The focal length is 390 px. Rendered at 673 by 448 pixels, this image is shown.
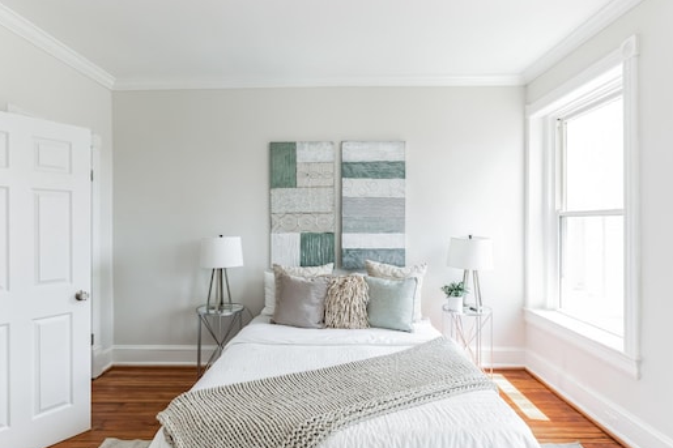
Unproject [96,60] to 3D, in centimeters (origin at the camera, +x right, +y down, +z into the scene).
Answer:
(-203, -138, 327)

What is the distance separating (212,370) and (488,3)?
274 cm

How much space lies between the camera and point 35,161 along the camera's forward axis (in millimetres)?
2400

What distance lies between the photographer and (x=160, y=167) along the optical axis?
3.71m

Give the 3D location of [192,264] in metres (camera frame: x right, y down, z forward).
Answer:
(-1.37, 0.38, 3.71)

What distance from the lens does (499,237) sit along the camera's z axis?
371 cm

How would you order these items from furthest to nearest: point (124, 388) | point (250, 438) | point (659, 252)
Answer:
point (124, 388) → point (659, 252) → point (250, 438)

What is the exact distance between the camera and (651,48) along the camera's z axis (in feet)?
7.46

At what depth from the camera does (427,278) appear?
370 centimetres

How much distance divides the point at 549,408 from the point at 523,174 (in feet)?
6.44

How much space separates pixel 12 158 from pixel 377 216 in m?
2.69

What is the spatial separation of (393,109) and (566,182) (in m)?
1.64

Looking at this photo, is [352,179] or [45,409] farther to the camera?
[352,179]

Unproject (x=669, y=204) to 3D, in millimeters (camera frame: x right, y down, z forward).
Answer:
(1783, -106, 2159)

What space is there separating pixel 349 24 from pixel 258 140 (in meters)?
1.45

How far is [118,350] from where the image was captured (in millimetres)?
3743

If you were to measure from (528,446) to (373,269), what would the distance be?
6.35ft

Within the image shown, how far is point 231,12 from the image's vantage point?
2.52 meters

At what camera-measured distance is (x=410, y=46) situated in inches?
119

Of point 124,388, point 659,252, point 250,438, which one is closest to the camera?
point 250,438

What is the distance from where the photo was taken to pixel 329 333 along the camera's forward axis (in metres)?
2.91

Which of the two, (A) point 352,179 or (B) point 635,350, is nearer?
(B) point 635,350

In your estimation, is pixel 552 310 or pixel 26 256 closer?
pixel 26 256
